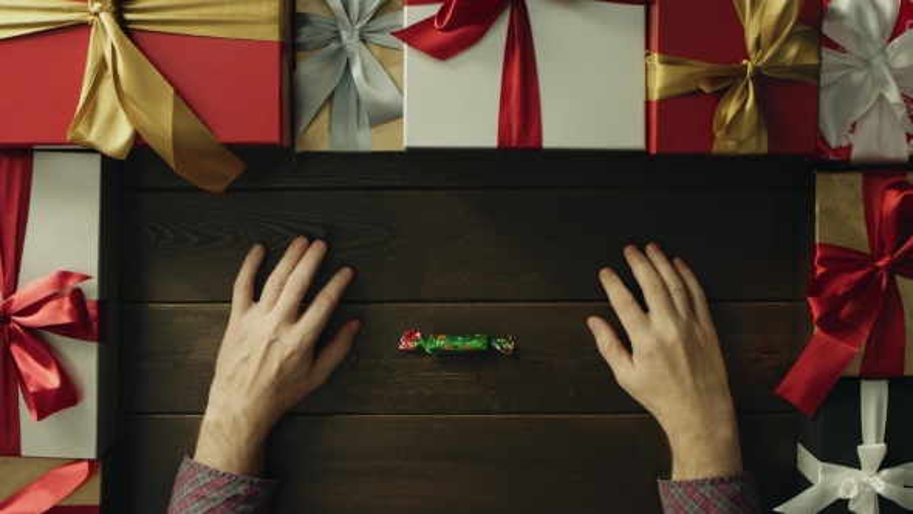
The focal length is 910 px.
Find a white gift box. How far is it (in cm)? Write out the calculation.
Position in the image: (92, 254)
Edge pixels: (70, 152), (76, 455)
Size in the image = √((76 - 70)² + (455 - 152)²) = 303 px
Real size ≈ 24.9 cm
Distance = focal length · real size / size in the image = 910 · 24.9 / 303 = 74.8 cm
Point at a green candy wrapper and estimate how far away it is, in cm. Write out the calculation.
Position in the image: (454, 342)
Edge pixels: (400, 341), (512, 344)
Size in the image = √((512 - 400)² + (344 - 341)²) = 112 px
Real size ≈ 9.6 cm
Distance = focal length · real size / size in the image = 910 · 9.6 / 112 = 78.0 cm
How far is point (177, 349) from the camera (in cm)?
79.7
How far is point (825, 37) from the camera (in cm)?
71.7
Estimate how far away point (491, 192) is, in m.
0.786
